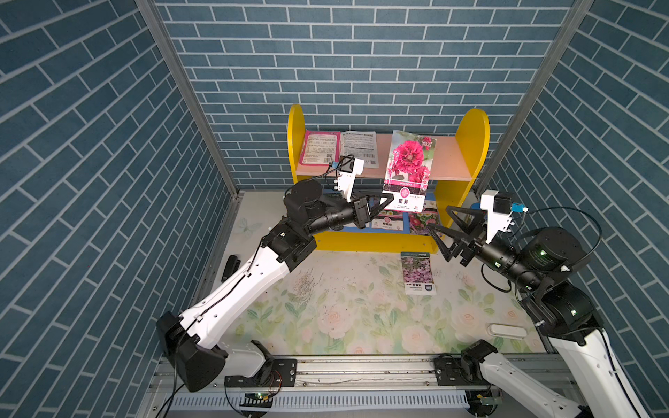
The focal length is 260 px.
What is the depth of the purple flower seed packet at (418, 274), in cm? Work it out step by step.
Real span: about 11.0 cm
Opposite edges: (403, 275), (432, 272)
Span in the image = sqrt((432 - 403)^2 + (275 - 272)^2) = 29 px
Distance from the camera = focal length * real span / span in the image = 260 * 11.0 / 29 = 98.6 cm
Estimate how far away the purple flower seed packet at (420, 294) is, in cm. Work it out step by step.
Real span: about 10.9 cm
Opposite edges: (405, 294), (436, 295)
Span in the image = sqrt((436 - 405)^2 + (295 - 294)^2) = 31 px
Distance from the camera = focal length * real span / span in the image = 260 * 10.9 / 31 = 91.4 cm
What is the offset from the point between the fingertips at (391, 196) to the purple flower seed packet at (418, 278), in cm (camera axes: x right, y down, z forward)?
16.2, 27.8, 36.7
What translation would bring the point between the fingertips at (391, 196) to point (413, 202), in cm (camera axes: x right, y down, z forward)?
5.4, 1.2, 2.1
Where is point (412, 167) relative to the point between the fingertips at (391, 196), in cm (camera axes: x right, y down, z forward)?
4.7, -6.6, 0.2
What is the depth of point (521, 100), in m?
0.937
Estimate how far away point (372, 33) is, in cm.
77.2
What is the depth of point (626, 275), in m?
0.611
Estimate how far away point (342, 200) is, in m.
0.537
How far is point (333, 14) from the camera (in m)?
0.735
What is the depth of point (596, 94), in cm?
68.2
